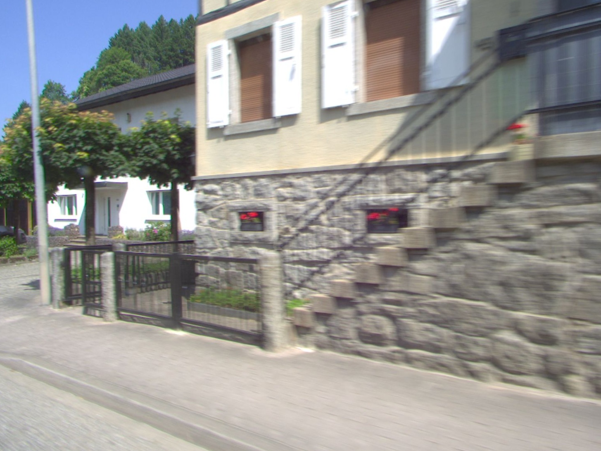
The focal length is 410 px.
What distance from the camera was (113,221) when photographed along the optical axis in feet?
67.9

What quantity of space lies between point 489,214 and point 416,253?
2.45 feet

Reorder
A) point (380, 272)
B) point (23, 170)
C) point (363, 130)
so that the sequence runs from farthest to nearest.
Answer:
point (23, 170) → point (363, 130) → point (380, 272)

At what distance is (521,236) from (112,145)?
797 centimetres

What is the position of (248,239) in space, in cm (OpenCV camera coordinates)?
(-83, 21, 663)

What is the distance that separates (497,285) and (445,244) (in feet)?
1.86

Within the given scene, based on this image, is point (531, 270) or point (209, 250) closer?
point (531, 270)

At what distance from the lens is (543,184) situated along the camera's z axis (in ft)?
10.3

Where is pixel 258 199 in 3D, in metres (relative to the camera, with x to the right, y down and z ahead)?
(-0.65, -0.40, 6.56)

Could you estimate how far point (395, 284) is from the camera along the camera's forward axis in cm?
388

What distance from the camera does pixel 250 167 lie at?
22.0ft

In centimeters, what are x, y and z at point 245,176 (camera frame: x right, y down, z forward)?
(-87, -76, 670)

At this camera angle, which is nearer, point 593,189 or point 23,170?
point 593,189

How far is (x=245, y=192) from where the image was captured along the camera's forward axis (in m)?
6.71

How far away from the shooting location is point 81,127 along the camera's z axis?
8062 mm

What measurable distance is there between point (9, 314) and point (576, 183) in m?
8.57

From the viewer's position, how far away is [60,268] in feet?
25.1

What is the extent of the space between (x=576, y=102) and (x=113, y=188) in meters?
20.5

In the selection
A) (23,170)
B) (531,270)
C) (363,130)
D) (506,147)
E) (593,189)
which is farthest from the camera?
(23,170)

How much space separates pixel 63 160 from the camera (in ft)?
25.5

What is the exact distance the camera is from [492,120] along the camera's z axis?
4.47 m

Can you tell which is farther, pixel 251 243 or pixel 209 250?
pixel 209 250

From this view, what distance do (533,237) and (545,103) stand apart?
101cm
